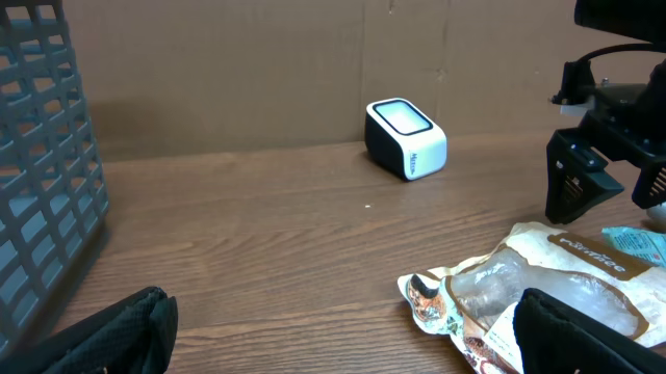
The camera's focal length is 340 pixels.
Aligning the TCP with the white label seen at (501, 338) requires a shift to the right.
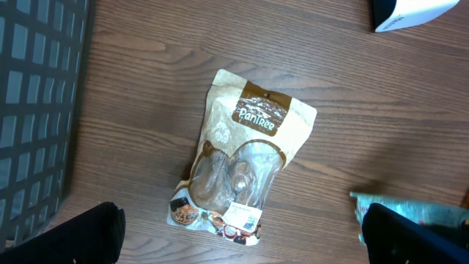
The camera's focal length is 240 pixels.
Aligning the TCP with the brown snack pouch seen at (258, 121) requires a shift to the right.
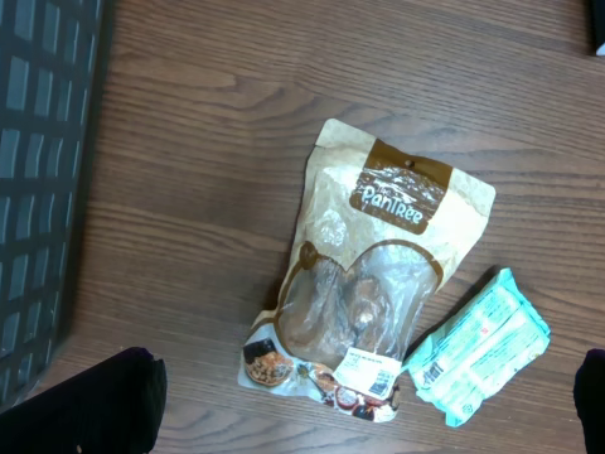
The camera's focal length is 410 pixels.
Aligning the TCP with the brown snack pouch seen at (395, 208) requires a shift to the right.
